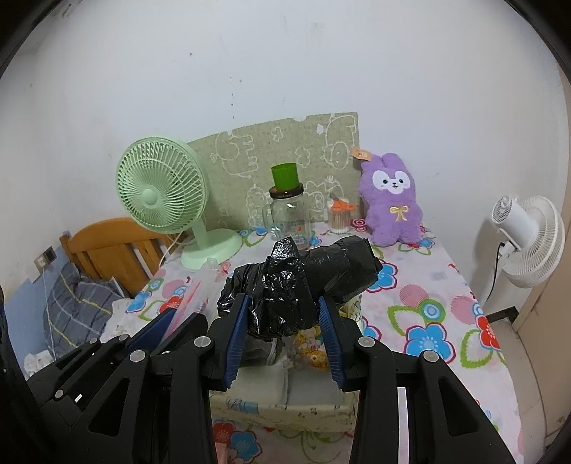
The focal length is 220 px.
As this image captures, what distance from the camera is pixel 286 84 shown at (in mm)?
420

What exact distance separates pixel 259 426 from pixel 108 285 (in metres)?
0.979

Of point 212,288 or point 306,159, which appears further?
point 306,159

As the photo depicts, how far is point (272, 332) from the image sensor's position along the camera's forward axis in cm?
11.8

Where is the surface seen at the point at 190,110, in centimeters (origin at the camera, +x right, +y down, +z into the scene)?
(-24.8, -35.7, 46.9)

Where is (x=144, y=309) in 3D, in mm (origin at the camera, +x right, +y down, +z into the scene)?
(-304, 142, 395)

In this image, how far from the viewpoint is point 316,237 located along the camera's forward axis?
52.3 cm

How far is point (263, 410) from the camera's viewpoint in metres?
0.132

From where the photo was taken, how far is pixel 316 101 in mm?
435

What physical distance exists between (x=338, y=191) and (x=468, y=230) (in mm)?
476

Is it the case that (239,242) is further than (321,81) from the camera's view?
Yes

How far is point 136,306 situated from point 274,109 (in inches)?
22.24

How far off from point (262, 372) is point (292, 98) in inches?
21.31

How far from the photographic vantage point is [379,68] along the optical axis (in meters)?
0.360

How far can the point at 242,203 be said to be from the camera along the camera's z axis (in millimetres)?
603

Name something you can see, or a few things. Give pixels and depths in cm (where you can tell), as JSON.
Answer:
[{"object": "white fan", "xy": [527, 243]}, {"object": "purple plush bunny", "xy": [390, 199], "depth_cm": 41.8}, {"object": "floral cloth", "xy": [428, 310], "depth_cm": 27.7}]

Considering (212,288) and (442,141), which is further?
(442,141)

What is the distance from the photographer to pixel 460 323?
0.774 ft
